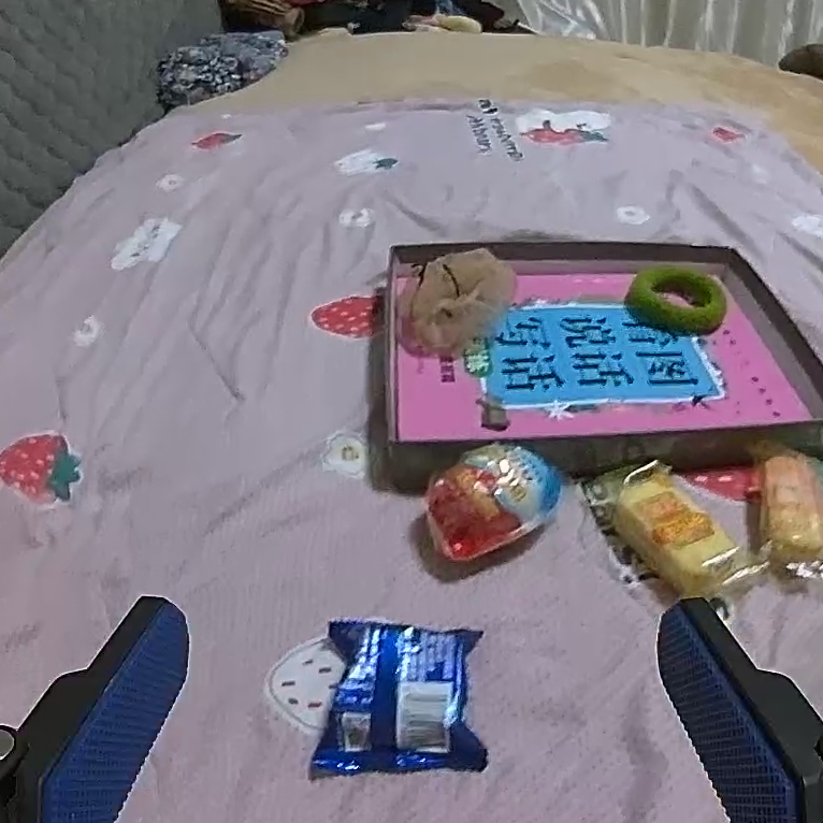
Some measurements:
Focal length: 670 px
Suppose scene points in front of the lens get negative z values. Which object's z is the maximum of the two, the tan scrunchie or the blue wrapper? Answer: the blue wrapper
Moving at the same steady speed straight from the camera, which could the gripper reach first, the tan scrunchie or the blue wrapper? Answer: the blue wrapper
